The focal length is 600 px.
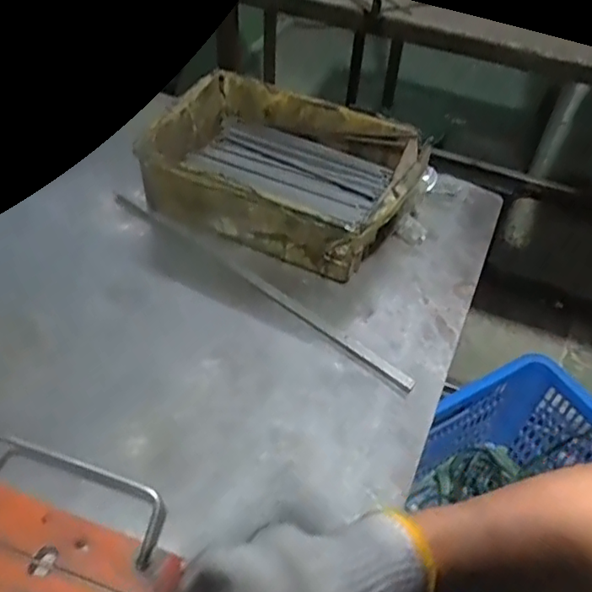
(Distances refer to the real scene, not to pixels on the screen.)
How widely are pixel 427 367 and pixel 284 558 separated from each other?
0.286m

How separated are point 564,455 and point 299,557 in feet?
3.262

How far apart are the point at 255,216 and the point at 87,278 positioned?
16.3cm

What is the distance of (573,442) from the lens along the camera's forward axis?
108.0 centimetres

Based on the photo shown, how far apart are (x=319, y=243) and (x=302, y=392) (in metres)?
0.136

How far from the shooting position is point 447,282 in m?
0.578

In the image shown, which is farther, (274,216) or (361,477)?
(274,216)

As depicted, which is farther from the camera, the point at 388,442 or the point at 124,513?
the point at 388,442

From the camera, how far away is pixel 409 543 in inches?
11.06

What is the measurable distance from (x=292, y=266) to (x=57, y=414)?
0.245 meters

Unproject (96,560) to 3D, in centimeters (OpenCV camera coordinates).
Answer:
(-12.8, 17.0, 38.3)

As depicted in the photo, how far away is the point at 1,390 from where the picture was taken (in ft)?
1.485

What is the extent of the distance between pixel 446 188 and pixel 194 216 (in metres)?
0.274

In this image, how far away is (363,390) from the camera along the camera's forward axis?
1.621ft

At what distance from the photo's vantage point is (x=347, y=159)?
638 millimetres

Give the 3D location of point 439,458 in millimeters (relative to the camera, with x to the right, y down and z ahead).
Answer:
(278, 313, 1153)

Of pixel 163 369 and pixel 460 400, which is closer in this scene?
pixel 163 369

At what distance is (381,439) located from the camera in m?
0.468

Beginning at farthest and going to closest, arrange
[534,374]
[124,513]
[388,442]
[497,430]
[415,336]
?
[497,430], [534,374], [415,336], [388,442], [124,513]

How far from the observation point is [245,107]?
0.668 meters

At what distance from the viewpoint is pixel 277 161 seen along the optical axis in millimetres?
630

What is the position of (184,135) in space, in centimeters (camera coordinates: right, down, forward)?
(-11.5, -16.6, 61.6)

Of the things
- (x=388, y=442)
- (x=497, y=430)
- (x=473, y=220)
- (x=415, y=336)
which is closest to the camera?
(x=388, y=442)
